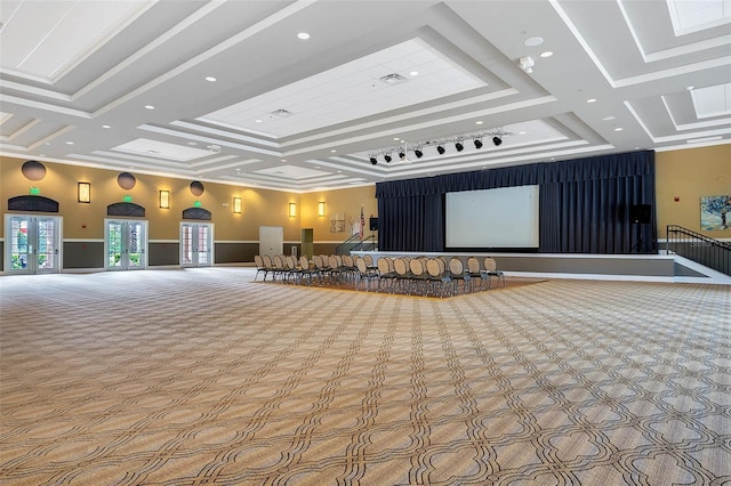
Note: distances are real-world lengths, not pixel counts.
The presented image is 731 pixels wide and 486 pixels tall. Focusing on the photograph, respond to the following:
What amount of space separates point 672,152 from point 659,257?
3.29m

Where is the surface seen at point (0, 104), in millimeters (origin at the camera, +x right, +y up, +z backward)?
(-7706, 2930, -9062)

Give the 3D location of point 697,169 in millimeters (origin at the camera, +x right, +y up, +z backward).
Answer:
(9821, 2181, -12703)

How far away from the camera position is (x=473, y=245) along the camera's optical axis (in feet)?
56.8

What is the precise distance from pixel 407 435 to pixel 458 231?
15.7 meters

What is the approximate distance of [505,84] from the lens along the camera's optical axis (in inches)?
328

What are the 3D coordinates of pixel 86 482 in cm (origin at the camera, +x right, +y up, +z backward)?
(-143, -123, -220)

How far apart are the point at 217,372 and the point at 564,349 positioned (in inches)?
149

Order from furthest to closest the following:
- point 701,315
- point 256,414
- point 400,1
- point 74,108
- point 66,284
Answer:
point 66,284
point 74,108
point 701,315
point 400,1
point 256,414

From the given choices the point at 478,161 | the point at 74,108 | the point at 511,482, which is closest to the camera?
the point at 511,482

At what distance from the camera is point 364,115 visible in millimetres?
10719

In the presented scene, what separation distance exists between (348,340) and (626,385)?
2.97 m

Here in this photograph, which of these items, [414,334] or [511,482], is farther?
[414,334]

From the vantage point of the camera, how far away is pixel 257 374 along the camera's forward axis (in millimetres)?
4012

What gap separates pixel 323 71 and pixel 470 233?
11.3m

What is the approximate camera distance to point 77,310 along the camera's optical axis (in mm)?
7570

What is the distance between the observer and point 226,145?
12828 millimetres

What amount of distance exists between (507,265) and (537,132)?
5311 millimetres

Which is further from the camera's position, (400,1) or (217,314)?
(217,314)

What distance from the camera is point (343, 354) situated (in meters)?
4.71

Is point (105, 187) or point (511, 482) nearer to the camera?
point (511, 482)

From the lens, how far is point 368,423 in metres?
2.93

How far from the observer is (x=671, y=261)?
12.6 m
